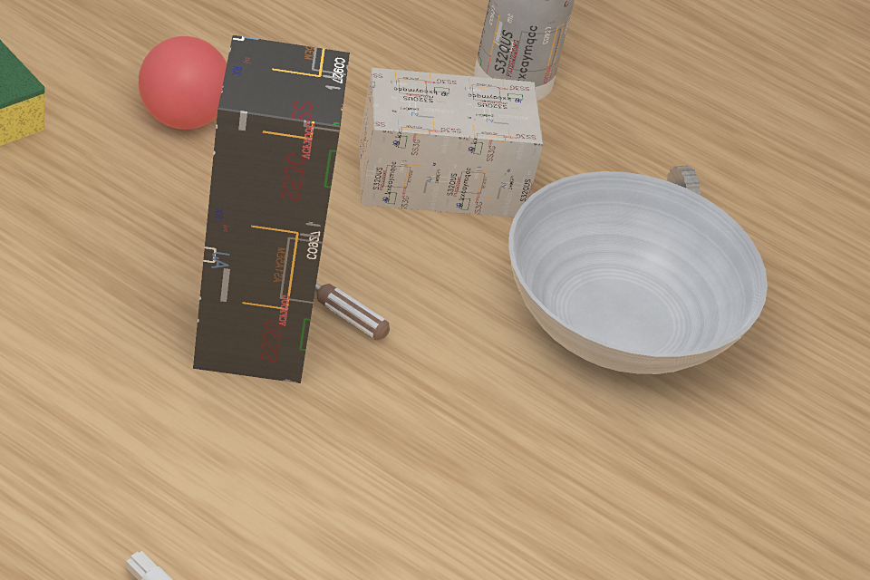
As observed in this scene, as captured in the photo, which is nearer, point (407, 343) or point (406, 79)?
point (407, 343)

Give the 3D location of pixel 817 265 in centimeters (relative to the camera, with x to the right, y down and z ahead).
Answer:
(27.9, -1.8, 140.2)

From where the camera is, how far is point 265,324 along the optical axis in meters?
1.21

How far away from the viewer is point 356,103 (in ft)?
4.76

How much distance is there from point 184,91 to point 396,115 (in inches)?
5.98

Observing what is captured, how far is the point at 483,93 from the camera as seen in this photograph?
4.484 feet

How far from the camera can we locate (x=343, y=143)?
55.77 inches

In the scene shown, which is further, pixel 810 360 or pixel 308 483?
pixel 810 360

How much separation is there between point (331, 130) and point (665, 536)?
0.34 m

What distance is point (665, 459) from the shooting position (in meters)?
1.25

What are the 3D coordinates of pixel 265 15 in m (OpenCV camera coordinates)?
(-0.133, -0.215, 1.510)

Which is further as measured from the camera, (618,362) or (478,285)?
(478,285)

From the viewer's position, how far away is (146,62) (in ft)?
4.49

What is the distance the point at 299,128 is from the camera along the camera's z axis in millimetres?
1092

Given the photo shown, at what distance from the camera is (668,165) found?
1456mm

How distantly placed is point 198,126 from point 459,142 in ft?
0.63

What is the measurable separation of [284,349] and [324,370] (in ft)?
0.14
